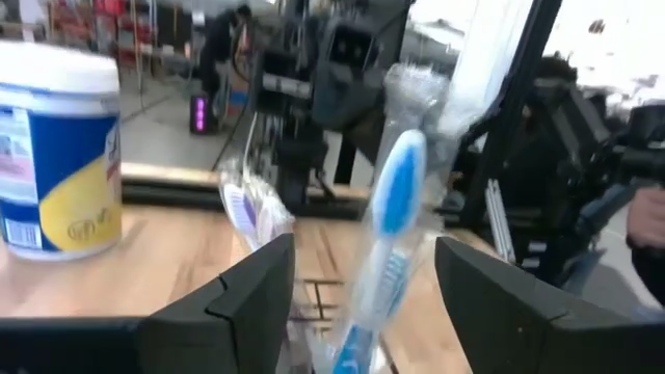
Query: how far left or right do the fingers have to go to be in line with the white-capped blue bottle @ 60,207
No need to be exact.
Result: Lining my fingers up with the white-capped blue bottle @ 60,207 takes a sideways move of 29cm to the left.
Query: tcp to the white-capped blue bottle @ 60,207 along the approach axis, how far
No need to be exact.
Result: Depth-wise, along the approach, the white-capped blue bottle @ 60,207 lies in front of the fingers by 21cm.
